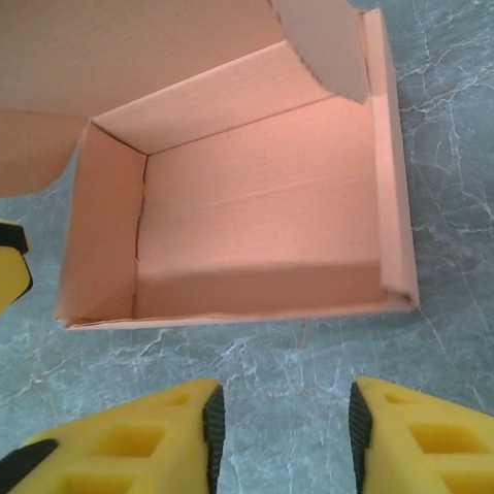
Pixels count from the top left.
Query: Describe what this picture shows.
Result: An empty, open cardboard box sits on a grey-green marbled surface, with yellow and black gripper fingers at the bottom of the view.
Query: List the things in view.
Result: An open cardboard box, a marbled surface, yellow and black gripper fingers, and part of a yellow and black object at the left edge.
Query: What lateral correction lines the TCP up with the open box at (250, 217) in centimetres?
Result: 1.6 centimeters left
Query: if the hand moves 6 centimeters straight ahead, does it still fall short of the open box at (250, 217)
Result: Yes
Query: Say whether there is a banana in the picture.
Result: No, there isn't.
